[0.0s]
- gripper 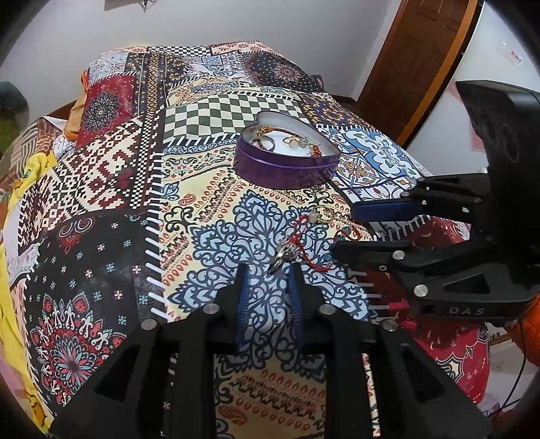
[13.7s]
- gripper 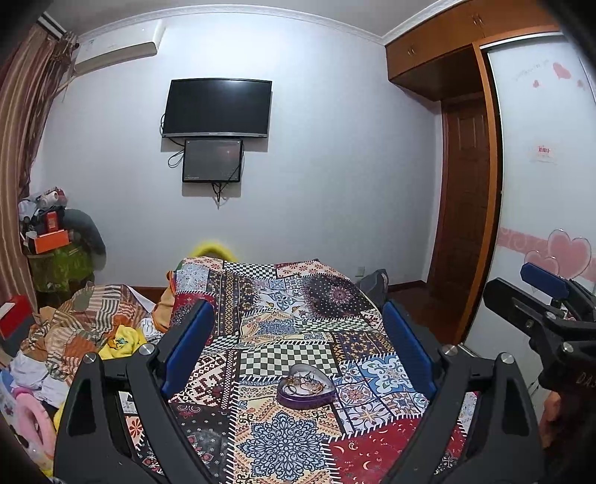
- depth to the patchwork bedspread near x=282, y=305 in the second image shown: 0.805 m
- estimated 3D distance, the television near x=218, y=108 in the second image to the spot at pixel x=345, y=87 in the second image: 1.025 m
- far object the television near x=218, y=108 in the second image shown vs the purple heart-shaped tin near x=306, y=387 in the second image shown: The television
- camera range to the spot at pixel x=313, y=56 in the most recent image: 1.405 m
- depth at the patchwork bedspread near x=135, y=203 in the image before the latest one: 0.151 m
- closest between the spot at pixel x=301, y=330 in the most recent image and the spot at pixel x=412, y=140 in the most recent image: The spot at pixel x=301, y=330 in the most recent image
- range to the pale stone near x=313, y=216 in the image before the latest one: 0.171 m
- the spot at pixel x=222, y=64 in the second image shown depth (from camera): 1.248 m
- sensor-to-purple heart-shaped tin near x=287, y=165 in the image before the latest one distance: 0.165 m
